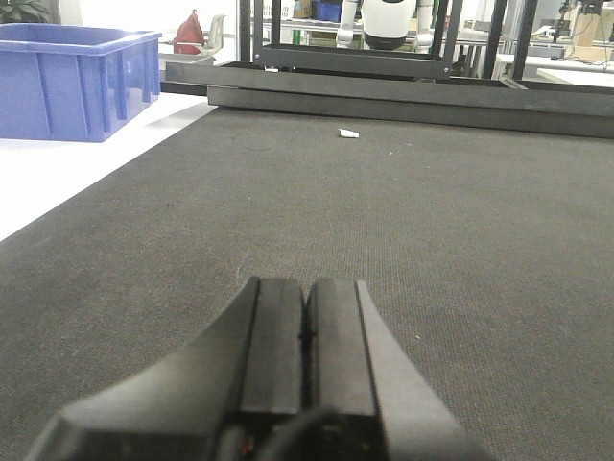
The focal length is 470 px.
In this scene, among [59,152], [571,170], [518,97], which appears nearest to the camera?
[571,170]

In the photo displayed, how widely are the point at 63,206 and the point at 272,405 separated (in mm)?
502

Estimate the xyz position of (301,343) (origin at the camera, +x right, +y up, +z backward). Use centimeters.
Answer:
(0.1, -2.5, -9.0)

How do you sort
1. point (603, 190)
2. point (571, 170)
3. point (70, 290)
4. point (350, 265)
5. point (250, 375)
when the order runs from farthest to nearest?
point (571, 170), point (603, 190), point (350, 265), point (70, 290), point (250, 375)

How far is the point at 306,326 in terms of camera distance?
95mm

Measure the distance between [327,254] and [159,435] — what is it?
14.99 inches

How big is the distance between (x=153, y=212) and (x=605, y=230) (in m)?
0.492

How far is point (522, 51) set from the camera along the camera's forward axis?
5.747 feet

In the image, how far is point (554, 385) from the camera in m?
0.293

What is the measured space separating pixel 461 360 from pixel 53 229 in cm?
38.1

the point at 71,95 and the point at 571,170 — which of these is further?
the point at 71,95

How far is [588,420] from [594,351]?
71mm

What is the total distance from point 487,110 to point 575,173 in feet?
0.860

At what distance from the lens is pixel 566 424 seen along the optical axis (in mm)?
265

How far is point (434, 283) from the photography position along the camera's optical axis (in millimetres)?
397

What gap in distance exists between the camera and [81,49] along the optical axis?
76.1 cm

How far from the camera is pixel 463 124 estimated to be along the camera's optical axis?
942mm

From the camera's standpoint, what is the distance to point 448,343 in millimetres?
324

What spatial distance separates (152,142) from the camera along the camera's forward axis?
81.8 cm

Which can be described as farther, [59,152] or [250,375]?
[59,152]

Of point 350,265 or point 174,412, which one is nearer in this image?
point 174,412

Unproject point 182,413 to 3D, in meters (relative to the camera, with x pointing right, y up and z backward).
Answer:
(-0.015, -0.027, -0.064)

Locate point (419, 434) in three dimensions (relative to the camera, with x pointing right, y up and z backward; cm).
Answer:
(1.7, -3.1, -6.5)
